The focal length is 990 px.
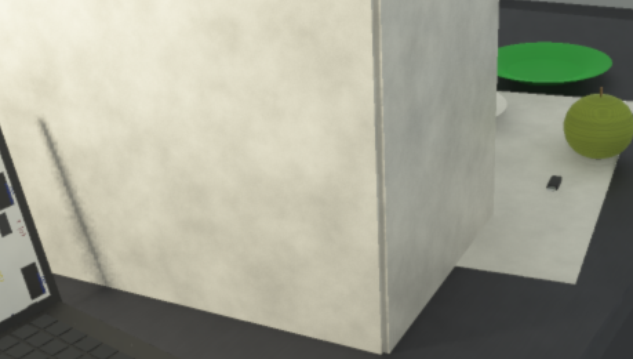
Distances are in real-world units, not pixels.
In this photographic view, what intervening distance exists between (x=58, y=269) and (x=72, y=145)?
136 mm

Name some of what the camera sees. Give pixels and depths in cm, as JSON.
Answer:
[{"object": "plate", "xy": [550, 62], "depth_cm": 135.9}]

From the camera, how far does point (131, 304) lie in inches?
33.40

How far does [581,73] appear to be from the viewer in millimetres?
1309

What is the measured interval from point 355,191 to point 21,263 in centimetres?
29.4

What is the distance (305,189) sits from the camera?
0.734 m

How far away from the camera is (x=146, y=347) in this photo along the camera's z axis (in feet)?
2.513

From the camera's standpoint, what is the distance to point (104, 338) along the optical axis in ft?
2.557

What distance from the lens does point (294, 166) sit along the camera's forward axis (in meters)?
0.730

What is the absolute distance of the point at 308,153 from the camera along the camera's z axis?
720 millimetres

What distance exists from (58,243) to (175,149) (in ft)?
0.597

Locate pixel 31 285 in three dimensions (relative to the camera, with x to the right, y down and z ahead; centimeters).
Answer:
(-23.7, 8.8, 81.5)

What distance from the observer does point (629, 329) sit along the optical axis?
76.71 inches

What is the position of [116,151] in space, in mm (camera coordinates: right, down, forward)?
(-164, -23, 807)
